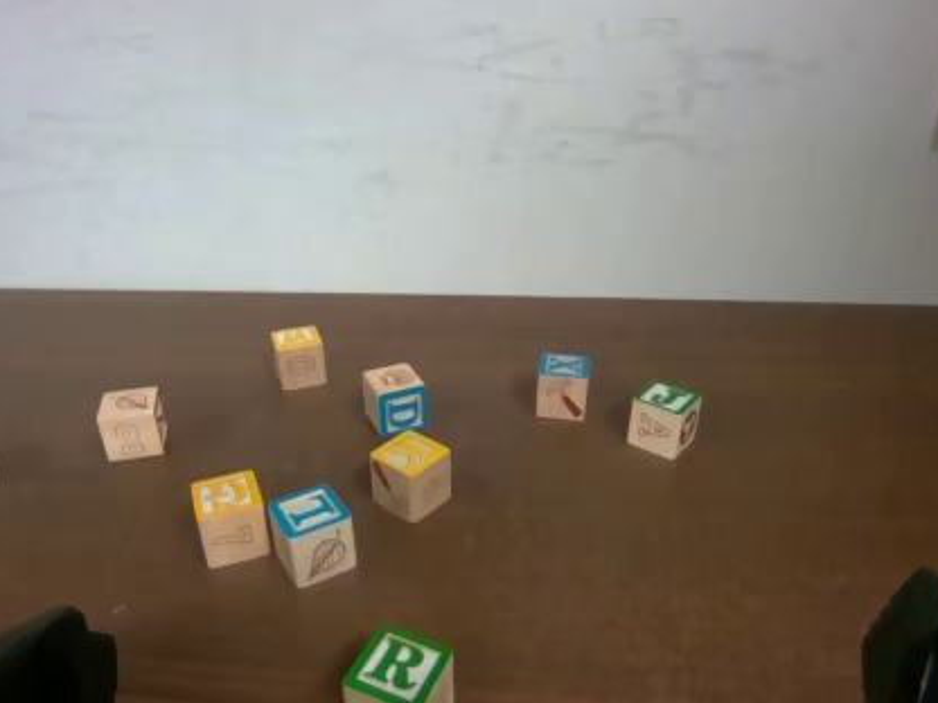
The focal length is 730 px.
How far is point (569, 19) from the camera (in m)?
0.516
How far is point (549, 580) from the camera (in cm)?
33.7
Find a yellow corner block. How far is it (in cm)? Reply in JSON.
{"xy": [226, 496], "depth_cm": 34.4}
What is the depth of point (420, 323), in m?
0.578
